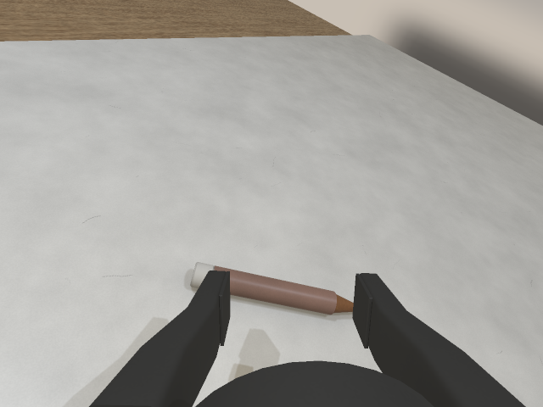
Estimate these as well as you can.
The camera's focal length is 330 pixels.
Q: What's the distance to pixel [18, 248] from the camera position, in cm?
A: It's 19.8 cm away.
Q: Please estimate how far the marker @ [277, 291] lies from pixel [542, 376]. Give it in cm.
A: ~21.5 cm
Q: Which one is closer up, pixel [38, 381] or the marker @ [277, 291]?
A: It looks like pixel [38, 381] is nearer.
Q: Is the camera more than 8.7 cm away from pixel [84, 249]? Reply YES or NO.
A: YES.
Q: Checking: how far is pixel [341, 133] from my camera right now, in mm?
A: That's 451 mm.
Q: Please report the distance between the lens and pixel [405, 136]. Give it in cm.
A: Depth: 51.4 cm.
